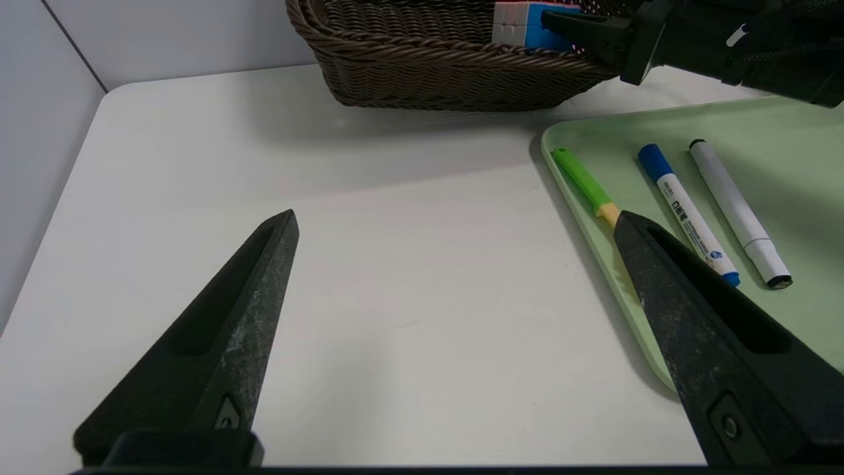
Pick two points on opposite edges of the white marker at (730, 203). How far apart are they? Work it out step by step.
Physical span ≈ 14.4 cm
Opposite edges: (691, 143), (785, 287)
Span in the image = √((785 − 691)² + (287 − 143)²) = 172 px
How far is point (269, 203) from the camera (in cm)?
36.6
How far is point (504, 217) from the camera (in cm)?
35.3
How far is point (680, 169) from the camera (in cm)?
37.8
